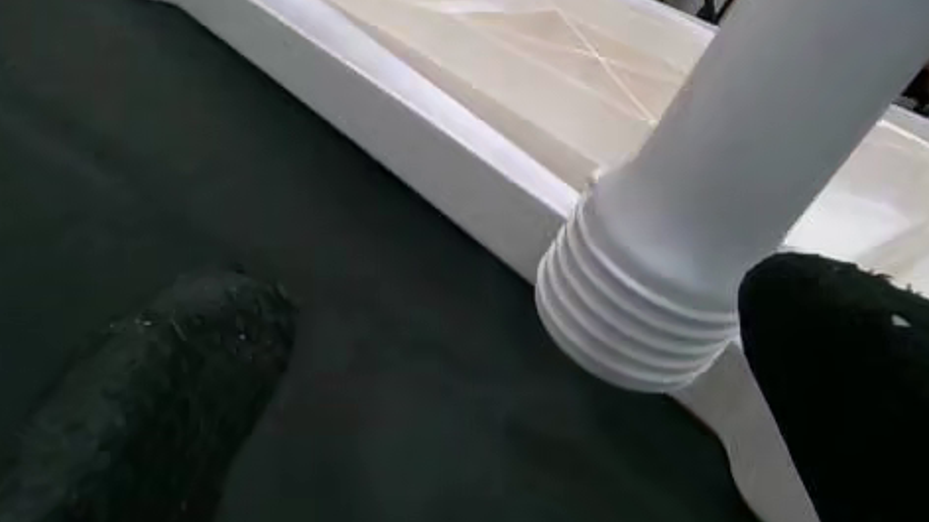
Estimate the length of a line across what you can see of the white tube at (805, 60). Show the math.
Real size: about 3.7 cm
Edges: (735, 11), (880, 113)
Size in the image = sqrt((880 - 735)^2 + (113 - 11)^2) = 177 px
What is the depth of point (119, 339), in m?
0.074
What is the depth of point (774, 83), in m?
0.168
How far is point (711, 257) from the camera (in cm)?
19.0
